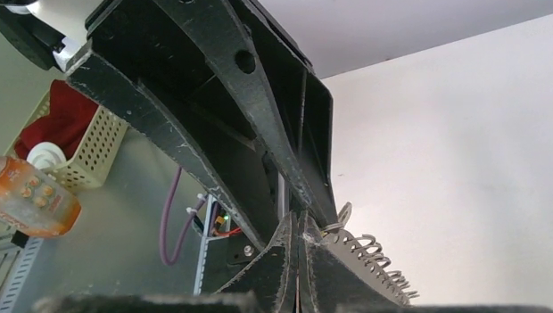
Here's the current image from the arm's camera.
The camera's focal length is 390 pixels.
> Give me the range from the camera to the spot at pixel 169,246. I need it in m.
0.581m
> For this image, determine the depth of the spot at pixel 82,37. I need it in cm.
16.8cm
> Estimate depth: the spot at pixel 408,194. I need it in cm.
48.8cm
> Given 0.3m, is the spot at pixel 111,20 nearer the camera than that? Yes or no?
Yes
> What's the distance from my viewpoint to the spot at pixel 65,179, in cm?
71.8cm
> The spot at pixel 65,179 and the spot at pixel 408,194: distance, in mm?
598mm
